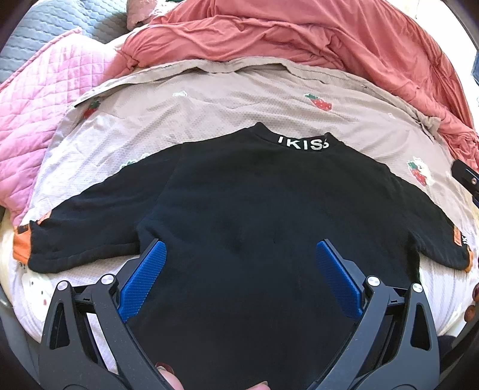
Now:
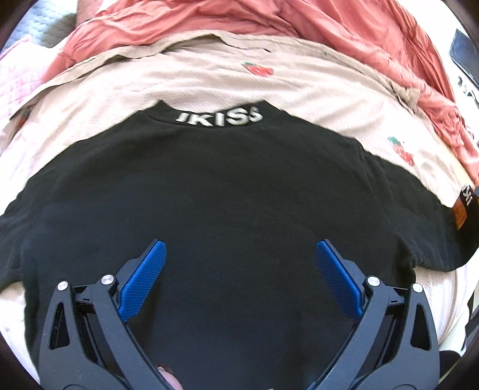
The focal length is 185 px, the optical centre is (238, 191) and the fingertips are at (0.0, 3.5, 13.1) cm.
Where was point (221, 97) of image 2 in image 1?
[300, 126]
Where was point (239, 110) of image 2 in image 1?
[317, 140]
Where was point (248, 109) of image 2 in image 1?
[323, 140]
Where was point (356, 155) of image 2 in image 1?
[384, 175]
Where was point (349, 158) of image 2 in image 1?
[380, 177]
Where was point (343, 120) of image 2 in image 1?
[378, 148]
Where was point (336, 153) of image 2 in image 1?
[372, 173]
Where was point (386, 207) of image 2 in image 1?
[402, 213]
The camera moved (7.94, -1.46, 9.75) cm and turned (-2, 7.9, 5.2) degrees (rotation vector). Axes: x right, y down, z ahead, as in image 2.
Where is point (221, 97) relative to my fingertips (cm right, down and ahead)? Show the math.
In image 1: (300, 126)
Lens distortion: too large to triangulate
Estimated depth ≈ 21.9 cm
Right of the camera ≈ -2.2 cm
Down from the camera ≈ -12.2 cm
Offset = (right, down, depth) − fingertips = (-2.2, -12.2, 21.9) − (0.0, 3.5, 13.1) = (-2.2, -15.7, 8.8) cm
Between the fingers? no
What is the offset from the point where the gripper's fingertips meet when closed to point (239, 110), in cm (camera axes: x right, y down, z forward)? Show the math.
In image 1: (317, 140)
Lens distortion: too large to triangulate
Estimated depth ≈ 19.3 cm
Right of the camera ≈ 0.1 cm
Down from the camera ≈ -9.0 cm
Offset = (right, down, depth) − fingertips = (0.1, -9.0, 19.3) − (0.0, 3.5, 13.1) = (0.1, -12.5, 6.2) cm
Between the fingers? no
